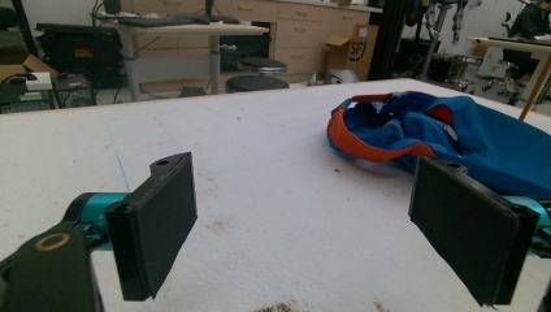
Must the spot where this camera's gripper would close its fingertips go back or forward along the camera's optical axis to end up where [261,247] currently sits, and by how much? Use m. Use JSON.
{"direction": "forward", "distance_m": 0.062}

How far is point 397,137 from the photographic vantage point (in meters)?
0.28

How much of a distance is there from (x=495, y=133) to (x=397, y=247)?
219 mm

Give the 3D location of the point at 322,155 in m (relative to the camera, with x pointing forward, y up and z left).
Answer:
(0.291, 0.001, -0.049)

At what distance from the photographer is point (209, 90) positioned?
8.045ft

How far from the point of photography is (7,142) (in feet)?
0.86

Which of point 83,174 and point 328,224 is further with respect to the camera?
point 83,174

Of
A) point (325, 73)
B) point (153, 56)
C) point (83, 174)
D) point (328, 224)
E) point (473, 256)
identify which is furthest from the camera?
point (325, 73)

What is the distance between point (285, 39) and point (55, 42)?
1926 millimetres

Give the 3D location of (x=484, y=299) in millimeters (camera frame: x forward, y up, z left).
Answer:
(70, -36, -52)

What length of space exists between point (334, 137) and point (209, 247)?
0.17 m

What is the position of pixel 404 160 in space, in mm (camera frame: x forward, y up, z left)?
(272, -4, -125)

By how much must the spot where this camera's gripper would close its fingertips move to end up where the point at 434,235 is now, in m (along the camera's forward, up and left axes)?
(-0.022, -0.019, -0.042)

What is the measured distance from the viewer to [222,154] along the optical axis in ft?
0.90

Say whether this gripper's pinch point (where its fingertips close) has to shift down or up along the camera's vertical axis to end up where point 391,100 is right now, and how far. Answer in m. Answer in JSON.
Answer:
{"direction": "up", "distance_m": 0.074}

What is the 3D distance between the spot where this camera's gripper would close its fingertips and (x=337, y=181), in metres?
0.14

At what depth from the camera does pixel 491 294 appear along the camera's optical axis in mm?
68

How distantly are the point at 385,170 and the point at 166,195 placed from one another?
23.6cm

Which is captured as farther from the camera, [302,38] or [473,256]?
[302,38]

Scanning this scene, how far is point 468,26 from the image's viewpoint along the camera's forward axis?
3400 mm

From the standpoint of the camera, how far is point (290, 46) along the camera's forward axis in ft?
9.22

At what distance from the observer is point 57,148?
0.853 feet

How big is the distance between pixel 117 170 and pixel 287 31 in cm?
279.5

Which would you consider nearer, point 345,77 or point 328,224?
point 328,224

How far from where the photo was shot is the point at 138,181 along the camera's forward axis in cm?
22.6

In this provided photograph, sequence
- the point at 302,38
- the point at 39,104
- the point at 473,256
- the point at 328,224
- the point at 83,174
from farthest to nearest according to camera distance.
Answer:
1. the point at 302,38
2. the point at 39,104
3. the point at 83,174
4. the point at 328,224
5. the point at 473,256

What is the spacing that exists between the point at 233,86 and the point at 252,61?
20.82 inches
